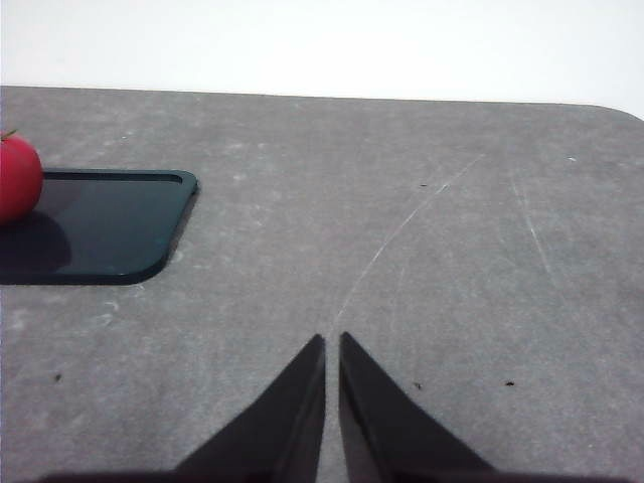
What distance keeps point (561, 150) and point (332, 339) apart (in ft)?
1.42

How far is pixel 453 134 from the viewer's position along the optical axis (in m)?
0.59

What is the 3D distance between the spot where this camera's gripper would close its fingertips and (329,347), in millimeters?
156

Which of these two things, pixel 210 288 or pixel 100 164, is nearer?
pixel 210 288

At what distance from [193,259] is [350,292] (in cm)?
12.1

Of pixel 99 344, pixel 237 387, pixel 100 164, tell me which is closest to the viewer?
pixel 237 387

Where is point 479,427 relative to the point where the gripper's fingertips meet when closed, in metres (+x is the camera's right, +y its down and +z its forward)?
(0.076, 0.067, 0.112)

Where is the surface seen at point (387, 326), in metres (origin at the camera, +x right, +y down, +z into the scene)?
(0.037, 0.056, 0.293)

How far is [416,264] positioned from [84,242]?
253 mm

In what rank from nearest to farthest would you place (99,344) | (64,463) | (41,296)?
(64,463)
(99,344)
(41,296)

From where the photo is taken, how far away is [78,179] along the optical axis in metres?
0.43

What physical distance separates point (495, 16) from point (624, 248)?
40.4 centimetres

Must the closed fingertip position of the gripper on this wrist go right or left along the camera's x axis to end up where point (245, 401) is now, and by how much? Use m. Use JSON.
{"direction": "left", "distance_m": 0.046}

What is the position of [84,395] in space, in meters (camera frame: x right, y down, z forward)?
(-0.129, 0.082, 0.239)

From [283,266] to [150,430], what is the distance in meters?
0.15

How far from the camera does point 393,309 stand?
306 mm

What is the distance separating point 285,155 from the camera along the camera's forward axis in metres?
0.51

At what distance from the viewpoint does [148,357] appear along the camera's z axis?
262mm

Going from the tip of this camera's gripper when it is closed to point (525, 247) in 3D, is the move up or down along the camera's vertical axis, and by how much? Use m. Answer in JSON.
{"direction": "up", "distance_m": 0.024}

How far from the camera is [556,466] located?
0.22 meters

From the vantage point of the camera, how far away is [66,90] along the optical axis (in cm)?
65.5

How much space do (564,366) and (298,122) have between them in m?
0.44

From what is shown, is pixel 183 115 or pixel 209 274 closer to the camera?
pixel 209 274

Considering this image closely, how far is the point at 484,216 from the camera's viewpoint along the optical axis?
0.42m

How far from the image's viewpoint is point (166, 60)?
2.133ft

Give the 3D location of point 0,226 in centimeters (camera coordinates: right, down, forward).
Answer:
(-25.2, -1.0, 34.7)
